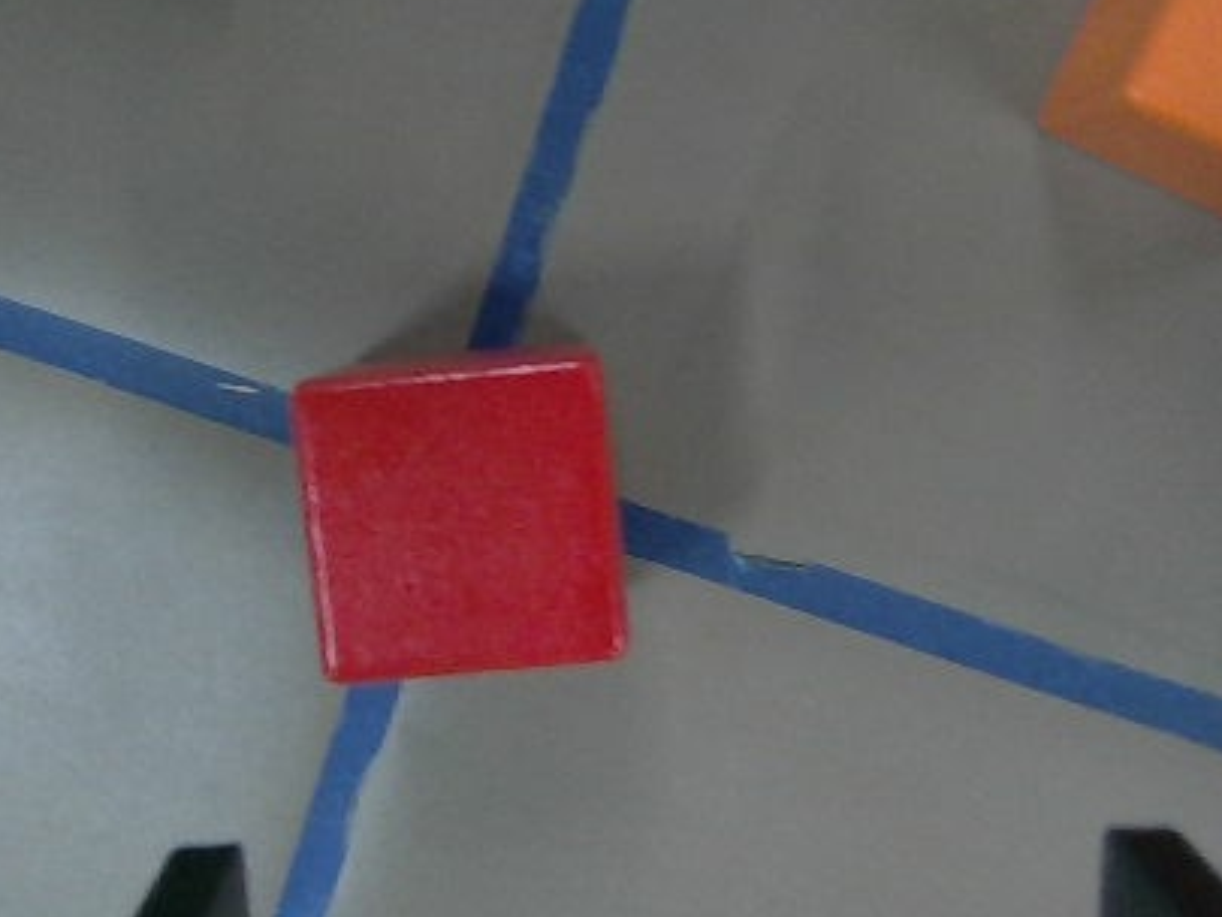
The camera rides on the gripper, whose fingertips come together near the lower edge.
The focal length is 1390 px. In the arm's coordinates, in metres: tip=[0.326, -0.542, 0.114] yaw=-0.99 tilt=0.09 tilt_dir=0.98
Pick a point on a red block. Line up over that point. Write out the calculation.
Red block: at (460, 514)
Spot straight below the gripper: (646, 657)
Offset right in the picture ≈ -0.031 m
Offset up in the picture ≈ 0.033 m
Picture right, in the arm's axes = (cos(yaw), sin(yaw)) = (cos(-0.99), sin(-0.99)) = (0.549, -0.836)
Picture up, in the arm's axes = (-sin(yaw), cos(yaw)) = (0.836, 0.549)
Move = offset right × picture right + offset up × picture up = -0.031 × (0.549, -0.836) + 0.033 × (0.836, 0.549) = (0.011, 0.044) m
New position = tip + move = (0.326, -0.542) + (0.011, 0.044) = (0.337, -0.498) m
Distance to move = √(0.011² + 0.044²) = 0.045 m
Lined up to begin with (within 0.02 m)? 0.045 ≥ 0.02, so no
